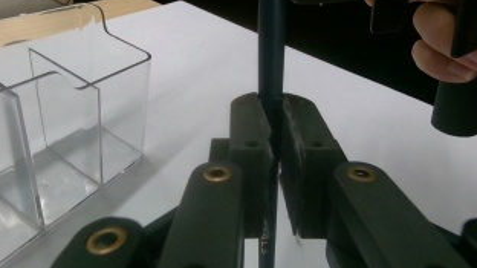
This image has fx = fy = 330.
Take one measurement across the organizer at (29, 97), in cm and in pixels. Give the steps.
Actual size ≈ 12.7 cm
Opposite edges: (32, 14), (32, 241)
Size in pixels = 241 - 14 = 227 px
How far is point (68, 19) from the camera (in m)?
0.21
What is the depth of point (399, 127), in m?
0.36
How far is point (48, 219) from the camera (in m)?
0.19
